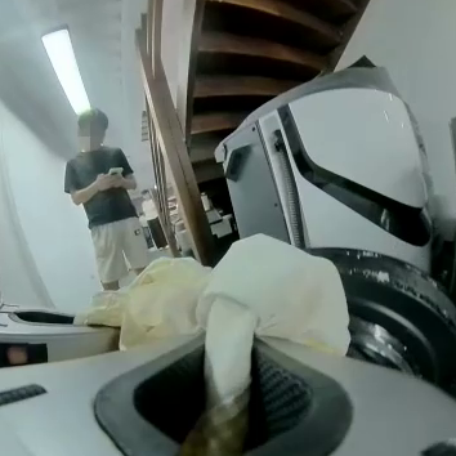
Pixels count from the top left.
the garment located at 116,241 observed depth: 4 feet.
